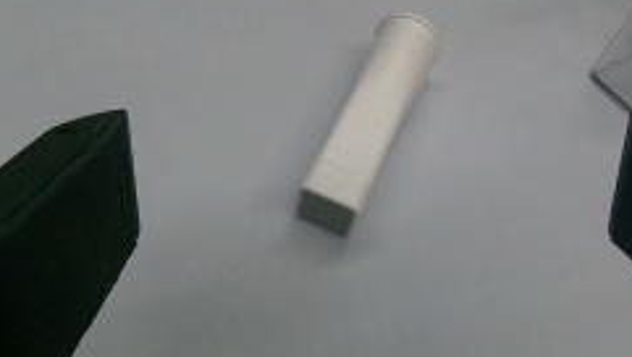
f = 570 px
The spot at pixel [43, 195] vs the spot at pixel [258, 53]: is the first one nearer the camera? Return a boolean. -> True
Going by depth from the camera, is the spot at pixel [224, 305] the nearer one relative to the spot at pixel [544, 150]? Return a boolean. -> True
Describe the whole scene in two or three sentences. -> A white tube-like object rests diagonally on a smooth grey surface, with its square, grey end towards the camera and its rounded, rimmed end farther away. Dark gripper fingers are visible at the left and right edges of the view. Part of a clear-looking object with a dark edge also shows at the upper right.
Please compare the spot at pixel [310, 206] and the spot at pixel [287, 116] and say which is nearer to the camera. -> The spot at pixel [310, 206] is closest.
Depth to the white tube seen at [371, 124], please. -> Roughly 18.6 cm from the viewpoint.
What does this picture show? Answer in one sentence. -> A white, elongated object with one squared end and one rounded end lies on a plain light grey surface between two dark gripper fingers.
